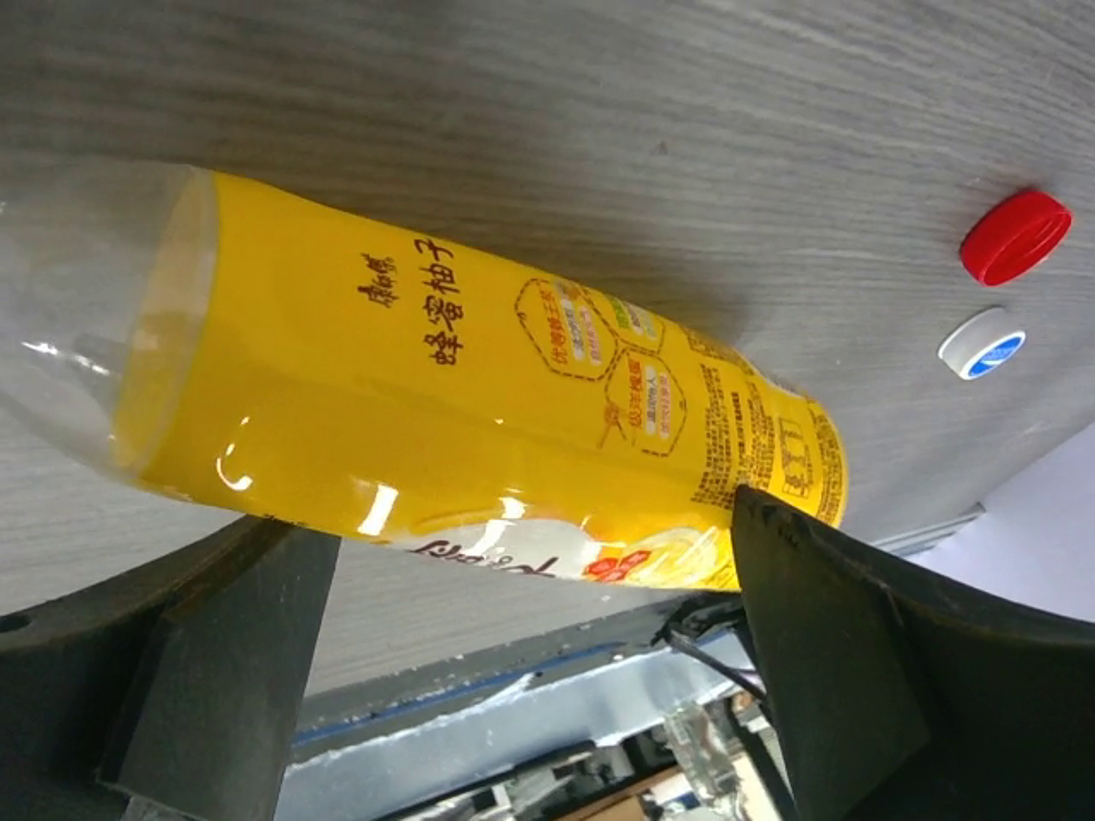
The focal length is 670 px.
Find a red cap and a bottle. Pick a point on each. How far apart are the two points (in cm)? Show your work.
Red cap: pixel (1020, 231), depth ~ 21.4 cm
Bottle: pixel (233, 342), depth ~ 9.0 cm
Difference in the image plane ~ 20.1 cm
Depth difference = 21.4 - 9.0 = 12.4 cm
Straight-line distance = sqrt(difference in the image plane**2 + depth difference**2) = sqrt(20.1**2 + 12.4**2) = 23.6 cm
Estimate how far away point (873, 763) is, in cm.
8.5
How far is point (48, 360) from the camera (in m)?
0.090
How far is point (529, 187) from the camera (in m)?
0.138
